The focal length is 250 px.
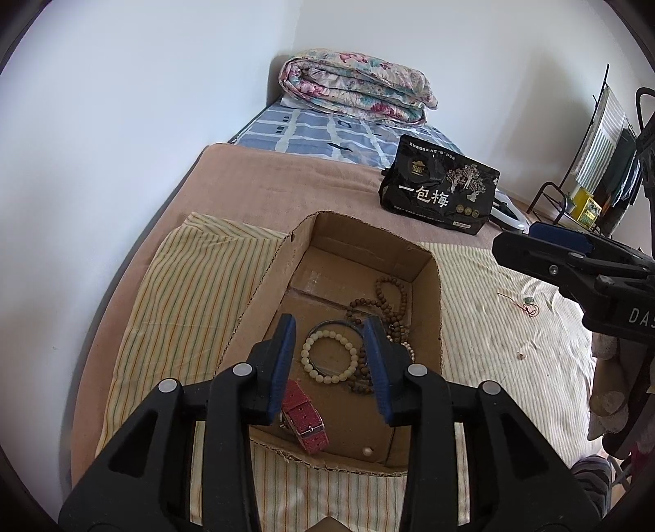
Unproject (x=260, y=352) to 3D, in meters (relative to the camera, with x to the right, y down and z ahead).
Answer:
(-0.025, 0.035, 0.086)

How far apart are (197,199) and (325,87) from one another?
879 millimetres

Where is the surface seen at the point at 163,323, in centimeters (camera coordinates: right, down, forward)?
(-17.7, 7.0, 22.3)

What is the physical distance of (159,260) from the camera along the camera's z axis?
27.4 cm

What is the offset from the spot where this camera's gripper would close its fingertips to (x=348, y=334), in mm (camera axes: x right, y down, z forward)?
(22, 48, 135)

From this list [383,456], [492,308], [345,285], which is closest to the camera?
[383,456]

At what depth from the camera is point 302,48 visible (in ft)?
3.67

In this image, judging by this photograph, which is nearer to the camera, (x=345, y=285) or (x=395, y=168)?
(x=345, y=285)

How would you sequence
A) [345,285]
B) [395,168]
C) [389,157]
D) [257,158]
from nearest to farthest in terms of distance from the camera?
[345,285] < [395,168] < [257,158] < [389,157]

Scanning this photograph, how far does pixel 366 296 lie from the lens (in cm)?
30.6

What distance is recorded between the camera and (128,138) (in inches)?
8.89

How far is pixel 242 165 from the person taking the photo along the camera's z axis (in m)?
0.48

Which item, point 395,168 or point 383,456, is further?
point 395,168

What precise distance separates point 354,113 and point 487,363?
1110mm

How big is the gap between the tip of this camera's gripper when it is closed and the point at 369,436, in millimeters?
152

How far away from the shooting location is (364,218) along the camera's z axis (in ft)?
1.43

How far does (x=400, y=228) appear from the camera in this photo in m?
0.44

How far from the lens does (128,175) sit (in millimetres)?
250

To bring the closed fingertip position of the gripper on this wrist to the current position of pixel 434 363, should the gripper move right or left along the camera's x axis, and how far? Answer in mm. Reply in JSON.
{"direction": "right", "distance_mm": 99}

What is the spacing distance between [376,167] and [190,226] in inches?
18.00

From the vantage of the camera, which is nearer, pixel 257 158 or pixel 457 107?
pixel 257 158

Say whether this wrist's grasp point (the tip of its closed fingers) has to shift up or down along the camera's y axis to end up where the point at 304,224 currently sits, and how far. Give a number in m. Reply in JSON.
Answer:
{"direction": "up", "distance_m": 0.074}

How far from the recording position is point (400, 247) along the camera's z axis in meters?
0.31

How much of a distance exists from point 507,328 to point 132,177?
23.93 inches

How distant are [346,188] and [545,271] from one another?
45.0 cm

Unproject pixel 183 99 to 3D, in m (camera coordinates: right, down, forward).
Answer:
(-0.259, -0.284, 0.330)

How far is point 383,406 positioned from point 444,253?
399mm
